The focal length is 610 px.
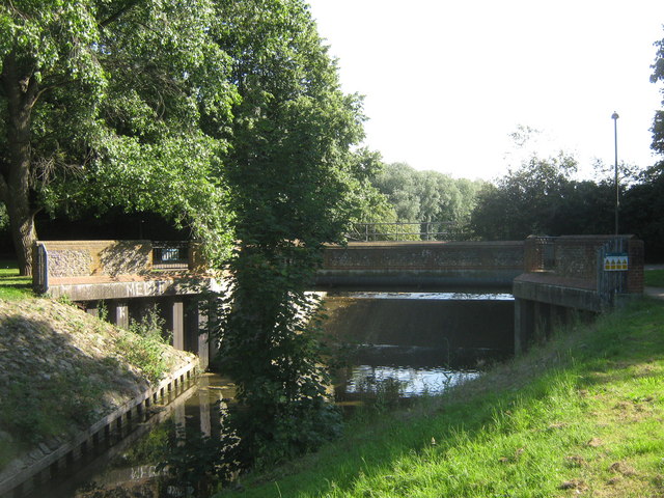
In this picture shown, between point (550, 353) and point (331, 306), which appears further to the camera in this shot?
point (331, 306)

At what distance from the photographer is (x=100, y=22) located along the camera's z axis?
55.0 ft

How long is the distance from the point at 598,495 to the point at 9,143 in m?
18.4

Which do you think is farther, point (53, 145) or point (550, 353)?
point (53, 145)

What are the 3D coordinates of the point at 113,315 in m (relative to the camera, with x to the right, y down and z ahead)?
(-6.09, 1.87, 17.03)

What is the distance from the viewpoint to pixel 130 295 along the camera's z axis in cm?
1720

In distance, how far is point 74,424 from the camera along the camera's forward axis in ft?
36.7

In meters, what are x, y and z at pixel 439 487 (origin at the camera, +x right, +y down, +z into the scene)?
(0.90, 1.99, 5.11)

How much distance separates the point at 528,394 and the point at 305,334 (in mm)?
3038

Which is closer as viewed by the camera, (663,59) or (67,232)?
(663,59)

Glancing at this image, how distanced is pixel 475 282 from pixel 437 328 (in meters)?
3.67

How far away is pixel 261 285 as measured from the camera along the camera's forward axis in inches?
321

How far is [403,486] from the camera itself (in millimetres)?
5348

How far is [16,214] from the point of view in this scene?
59.5ft

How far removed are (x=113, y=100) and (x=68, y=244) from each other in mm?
4687

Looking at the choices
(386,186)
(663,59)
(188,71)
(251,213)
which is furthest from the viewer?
(386,186)

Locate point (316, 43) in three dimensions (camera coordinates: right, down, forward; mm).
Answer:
(-710, -9716, 28797)

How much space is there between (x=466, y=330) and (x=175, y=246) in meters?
11.4

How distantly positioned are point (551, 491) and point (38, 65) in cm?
1298

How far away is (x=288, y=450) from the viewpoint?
802cm

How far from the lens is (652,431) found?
548cm

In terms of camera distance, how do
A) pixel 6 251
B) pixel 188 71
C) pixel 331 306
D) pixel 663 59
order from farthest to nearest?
pixel 6 251
pixel 331 306
pixel 663 59
pixel 188 71

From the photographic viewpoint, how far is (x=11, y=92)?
17.5m
